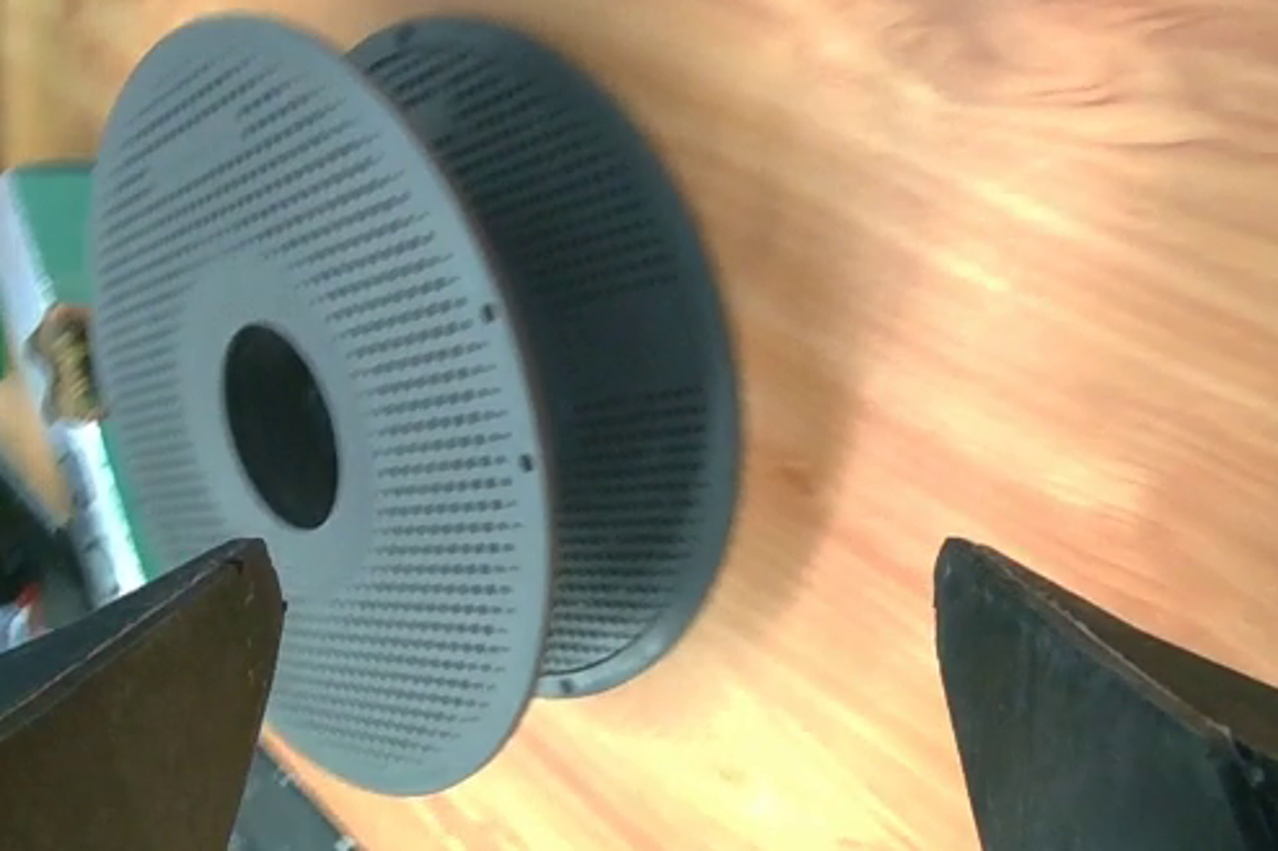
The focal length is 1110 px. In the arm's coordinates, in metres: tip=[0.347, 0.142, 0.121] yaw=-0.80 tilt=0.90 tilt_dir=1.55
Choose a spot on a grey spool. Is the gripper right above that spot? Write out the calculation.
Grey spool: at (322, 350)
Spot straight below the gripper: (940, 406)
Offset right in the image ≈ -0.122 m
Offset up in the image ≈ 0.007 m
Image right, in the arm's axes = (cos(yaw), sin(yaw)) = (cos(-0.80), sin(-0.80)) = (0.697, -0.717)
Image up, in the arm's axes = (-sin(yaw), cos(yaw)) = (0.717, 0.697)
Move = offset right × image right + offset up × image up = -0.122 × (0.697, -0.717) + 0.007 × (0.717, 0.697) = (-0.080, 0.092) m
Target = tip + move = (0.347, 0.142) + (-0.080, 0.092) = (0.267, 0.234) m
Length of the move = √((-0.080)² + 0.092²) = 0.122 m
Lined up (within 0.02 m)? 0.122 ≥ 0.02, so no
